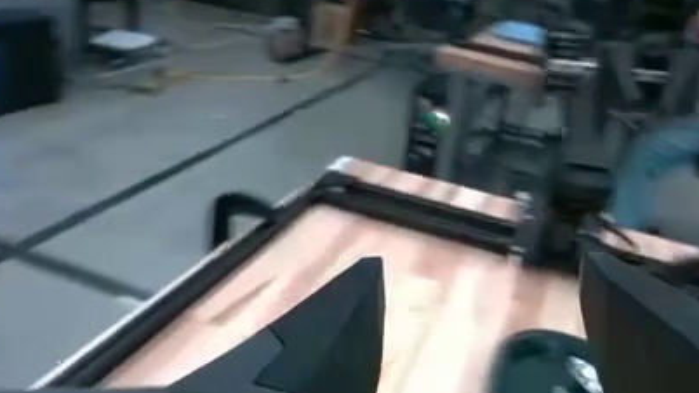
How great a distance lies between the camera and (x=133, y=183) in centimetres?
272.6

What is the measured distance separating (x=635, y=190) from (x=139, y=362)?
2.443 meters

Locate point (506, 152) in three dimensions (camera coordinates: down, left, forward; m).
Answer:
(-0.254, -0.906, 3.142)

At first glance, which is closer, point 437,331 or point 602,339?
point 602,339

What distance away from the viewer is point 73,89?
12.431 feet

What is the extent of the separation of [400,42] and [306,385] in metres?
5.296

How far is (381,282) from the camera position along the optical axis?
9.7 cm

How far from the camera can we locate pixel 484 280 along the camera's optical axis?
72.6 centimetres

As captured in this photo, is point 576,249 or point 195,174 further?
point 195,174

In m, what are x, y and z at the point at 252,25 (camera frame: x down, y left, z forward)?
(-1.584, 0.871, 5.327)

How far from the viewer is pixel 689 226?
8.471 feet

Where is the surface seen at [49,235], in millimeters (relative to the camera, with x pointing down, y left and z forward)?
(145, 1112, 2284)

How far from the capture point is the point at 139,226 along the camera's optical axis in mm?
2387

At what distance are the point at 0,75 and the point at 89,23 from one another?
131.1cm

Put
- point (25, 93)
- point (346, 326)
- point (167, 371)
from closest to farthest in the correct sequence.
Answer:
point (346, 326)
point (167, 371)
point (25, 93)

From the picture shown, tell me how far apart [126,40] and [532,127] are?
3.019 metres

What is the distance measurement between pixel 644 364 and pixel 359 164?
94.6cm

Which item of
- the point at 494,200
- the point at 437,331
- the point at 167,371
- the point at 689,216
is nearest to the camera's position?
the point at 167,371

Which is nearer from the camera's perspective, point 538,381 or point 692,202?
point 538,381

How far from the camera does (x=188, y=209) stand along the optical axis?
2554 millimetres

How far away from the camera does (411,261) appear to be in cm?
75.2

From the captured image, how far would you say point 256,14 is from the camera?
5.132 meters

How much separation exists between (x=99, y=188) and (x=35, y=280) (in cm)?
69.8
